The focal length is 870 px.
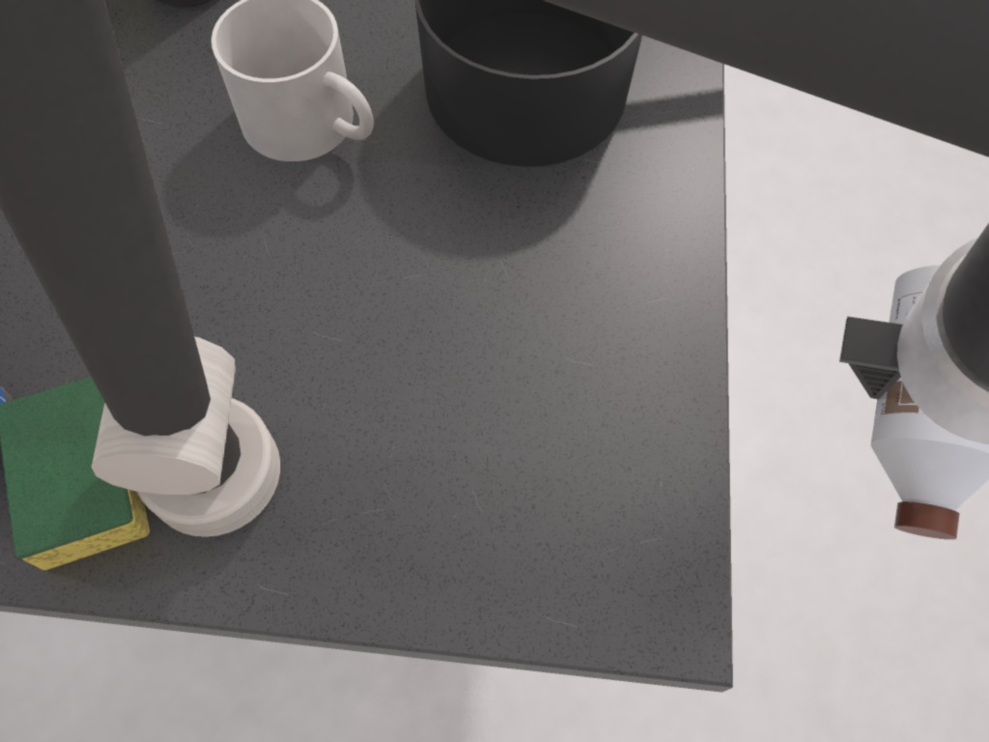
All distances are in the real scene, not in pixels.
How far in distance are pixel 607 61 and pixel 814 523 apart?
1012 mm

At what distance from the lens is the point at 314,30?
66.3cm

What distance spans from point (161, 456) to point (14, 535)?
145 millimetres

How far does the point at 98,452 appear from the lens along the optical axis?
44.7cm

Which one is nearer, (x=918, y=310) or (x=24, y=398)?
(x=918, y=310)

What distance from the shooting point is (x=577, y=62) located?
0.72 meters

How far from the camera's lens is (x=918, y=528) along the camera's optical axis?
453 mm

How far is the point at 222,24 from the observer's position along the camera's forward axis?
628 millimetres

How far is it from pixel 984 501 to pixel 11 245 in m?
1.42

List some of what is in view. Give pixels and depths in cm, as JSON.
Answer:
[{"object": "mug", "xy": [293, 102], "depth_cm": 62.2}]

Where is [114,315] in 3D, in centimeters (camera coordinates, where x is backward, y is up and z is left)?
(-33.1, 2.1, 14.4)

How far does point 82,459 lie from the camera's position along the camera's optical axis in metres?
0.53

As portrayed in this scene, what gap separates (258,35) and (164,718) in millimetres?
1000

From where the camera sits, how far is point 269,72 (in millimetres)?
700

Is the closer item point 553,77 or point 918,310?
point 918,310

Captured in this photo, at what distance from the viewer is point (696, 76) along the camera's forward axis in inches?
28.37

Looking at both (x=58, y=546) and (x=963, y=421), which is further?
(x=58, y=546)

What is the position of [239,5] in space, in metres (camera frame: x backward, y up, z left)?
(-0.634, 0.266, 0.186)
